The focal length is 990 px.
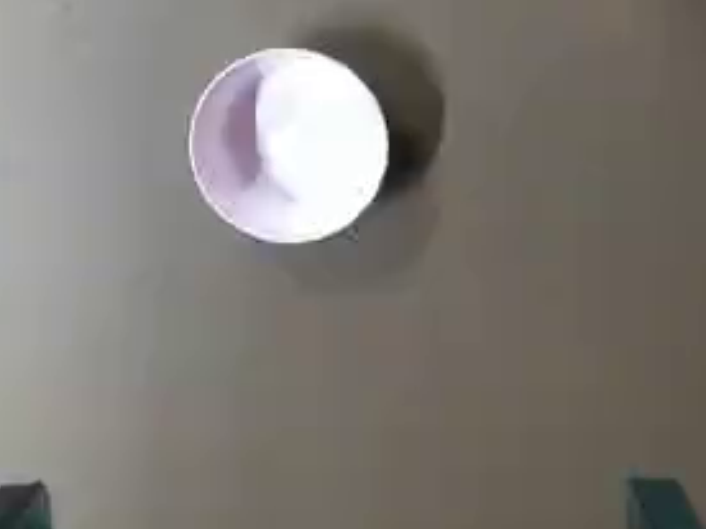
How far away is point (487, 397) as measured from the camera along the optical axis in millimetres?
683

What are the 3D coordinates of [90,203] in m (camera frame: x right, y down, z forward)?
(-0.171, -0.041, 0.655)

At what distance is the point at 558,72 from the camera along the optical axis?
61.8 cm

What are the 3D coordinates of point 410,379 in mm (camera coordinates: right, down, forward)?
(40, 76, 682)

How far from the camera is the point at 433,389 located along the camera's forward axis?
0.68 m

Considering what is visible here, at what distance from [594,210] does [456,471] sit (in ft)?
0.67

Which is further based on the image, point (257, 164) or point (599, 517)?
point (599, 517)

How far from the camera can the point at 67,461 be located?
70.8 centimetres

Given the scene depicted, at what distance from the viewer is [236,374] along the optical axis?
2.249 ft

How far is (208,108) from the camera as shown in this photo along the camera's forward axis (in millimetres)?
616

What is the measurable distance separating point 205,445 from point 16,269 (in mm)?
174

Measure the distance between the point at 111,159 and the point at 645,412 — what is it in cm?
39.6

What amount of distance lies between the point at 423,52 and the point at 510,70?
5.7cm

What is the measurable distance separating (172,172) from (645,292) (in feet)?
1.05

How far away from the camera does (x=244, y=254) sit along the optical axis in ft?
2.17

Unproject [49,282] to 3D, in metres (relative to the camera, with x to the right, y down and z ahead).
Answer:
(-0.200, 0.010, 0.672)

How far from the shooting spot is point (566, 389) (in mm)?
679

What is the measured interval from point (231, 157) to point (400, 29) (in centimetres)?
13.5

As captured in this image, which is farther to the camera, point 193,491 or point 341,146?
point 193,491

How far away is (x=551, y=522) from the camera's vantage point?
70.8cm
